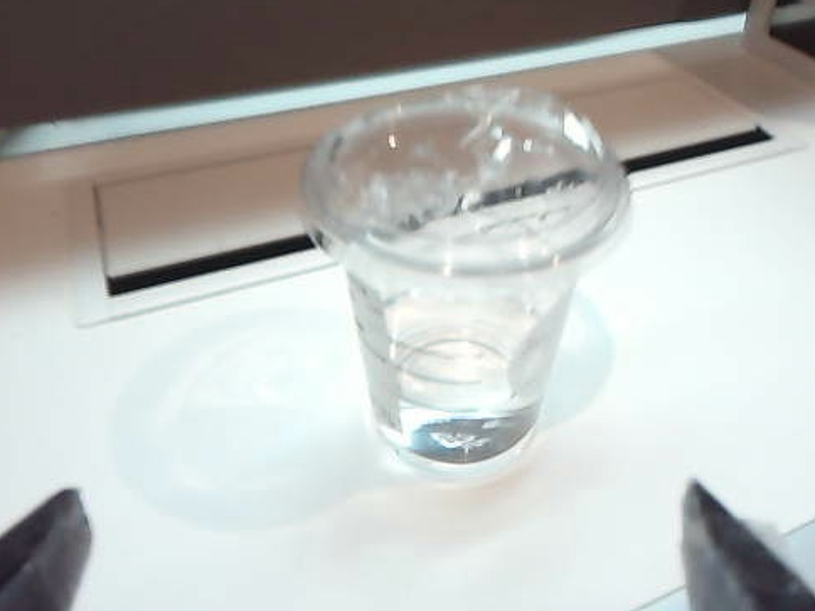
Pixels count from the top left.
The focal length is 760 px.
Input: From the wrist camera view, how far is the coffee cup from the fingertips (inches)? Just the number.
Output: 4.0
